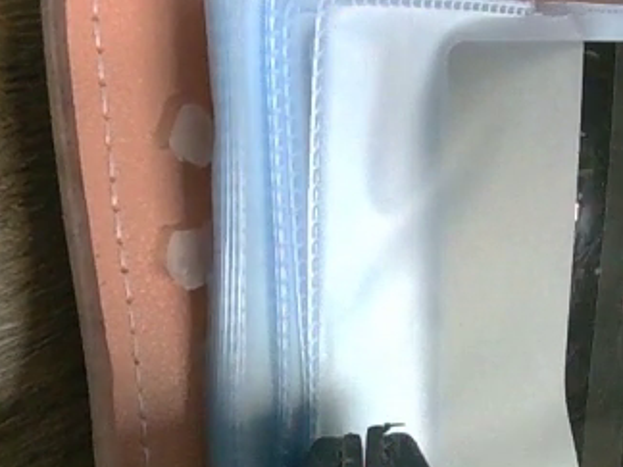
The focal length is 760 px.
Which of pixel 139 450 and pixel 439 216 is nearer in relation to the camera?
pixel 139 450

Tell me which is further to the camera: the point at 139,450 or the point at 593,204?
the point at 593,204

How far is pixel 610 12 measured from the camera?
0.11 m

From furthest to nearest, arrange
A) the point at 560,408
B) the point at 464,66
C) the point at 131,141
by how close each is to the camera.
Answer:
1. the point at 560,408
2. the point at 464,66
3. the point at 131,141

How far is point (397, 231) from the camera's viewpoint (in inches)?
3.86

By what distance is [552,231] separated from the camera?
116 millimetres

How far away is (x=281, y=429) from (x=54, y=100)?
0.04 m

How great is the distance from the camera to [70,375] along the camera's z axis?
0.260ft

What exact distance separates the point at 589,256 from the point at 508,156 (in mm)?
28

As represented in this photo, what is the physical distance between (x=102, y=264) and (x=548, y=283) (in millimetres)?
72

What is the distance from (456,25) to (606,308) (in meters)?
0.06

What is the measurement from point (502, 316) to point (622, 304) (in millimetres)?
31

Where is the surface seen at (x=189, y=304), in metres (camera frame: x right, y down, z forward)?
(-0.013, 0.008, 0.084)

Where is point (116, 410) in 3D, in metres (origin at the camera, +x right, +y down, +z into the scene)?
(-0.020, 0.018, 0.079)

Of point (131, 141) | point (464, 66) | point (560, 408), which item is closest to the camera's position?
point (131, 141)

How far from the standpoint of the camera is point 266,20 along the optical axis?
3.16 inches

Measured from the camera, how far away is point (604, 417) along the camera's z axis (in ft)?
0.44

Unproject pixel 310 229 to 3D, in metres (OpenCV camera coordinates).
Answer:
(0.000, 0.000, 0.089)

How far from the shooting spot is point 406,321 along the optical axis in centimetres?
10.1

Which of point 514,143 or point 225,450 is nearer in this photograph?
point 225,450

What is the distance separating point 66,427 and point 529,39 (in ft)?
0.26

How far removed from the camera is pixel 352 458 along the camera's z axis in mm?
84

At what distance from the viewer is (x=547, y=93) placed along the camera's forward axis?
10.9 cm
